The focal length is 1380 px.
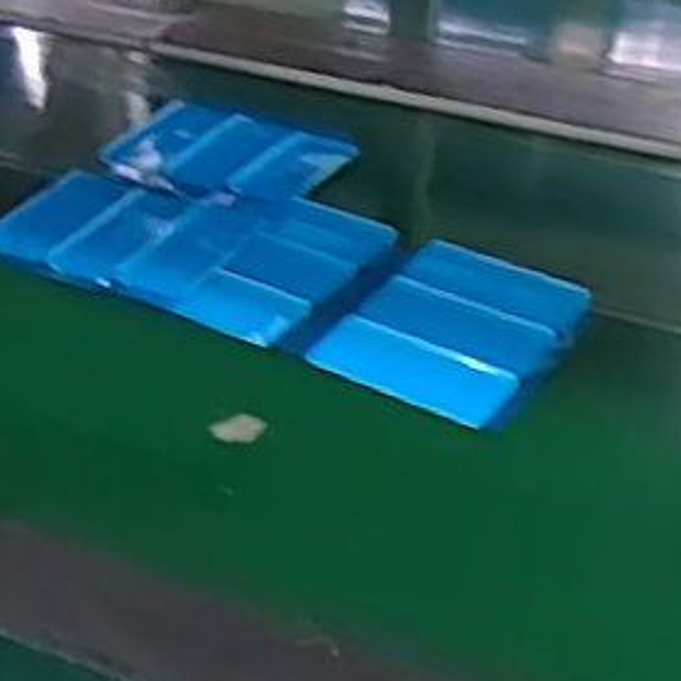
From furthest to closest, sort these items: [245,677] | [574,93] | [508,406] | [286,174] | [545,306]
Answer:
[574,93] → [286,174] → [545,306] → [508,406] → [245,677]

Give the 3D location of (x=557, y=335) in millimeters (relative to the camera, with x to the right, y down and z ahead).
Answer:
(95, -2, 608)

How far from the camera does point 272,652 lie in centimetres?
44.9

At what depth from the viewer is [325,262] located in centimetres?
65.5

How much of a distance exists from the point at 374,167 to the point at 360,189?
0.111ft

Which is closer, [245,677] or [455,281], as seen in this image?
[245,677]

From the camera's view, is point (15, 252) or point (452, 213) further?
point (452, 213)

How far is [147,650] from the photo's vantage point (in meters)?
0.45

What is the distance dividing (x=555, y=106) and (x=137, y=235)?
851 mm

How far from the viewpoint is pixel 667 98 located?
141.4cm

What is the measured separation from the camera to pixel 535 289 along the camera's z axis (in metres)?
0.64

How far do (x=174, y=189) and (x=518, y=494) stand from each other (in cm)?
26.0

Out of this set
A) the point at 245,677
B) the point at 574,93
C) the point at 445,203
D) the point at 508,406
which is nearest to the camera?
the point at 245,677

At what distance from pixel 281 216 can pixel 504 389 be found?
179 millimetres

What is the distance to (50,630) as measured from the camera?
1.474 ft

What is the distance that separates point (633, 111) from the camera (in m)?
1.44

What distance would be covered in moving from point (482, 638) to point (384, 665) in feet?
0.37

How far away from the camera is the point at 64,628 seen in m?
0.45

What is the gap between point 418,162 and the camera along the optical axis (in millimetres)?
1559

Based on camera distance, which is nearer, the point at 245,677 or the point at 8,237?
the point at 245,677

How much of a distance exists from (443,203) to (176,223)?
3.018 feet

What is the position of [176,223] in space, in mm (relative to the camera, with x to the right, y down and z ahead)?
(-82, -59, 688)

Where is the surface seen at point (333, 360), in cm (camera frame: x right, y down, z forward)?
(-0.3, 0.8, 59.3)
